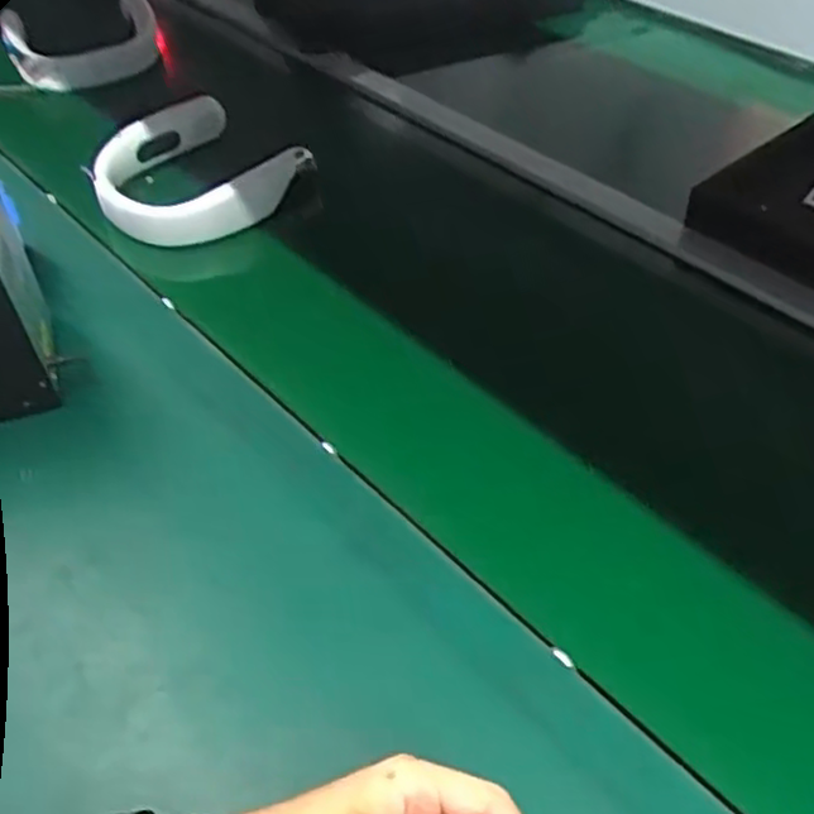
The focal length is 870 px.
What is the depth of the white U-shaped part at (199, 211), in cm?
89.4
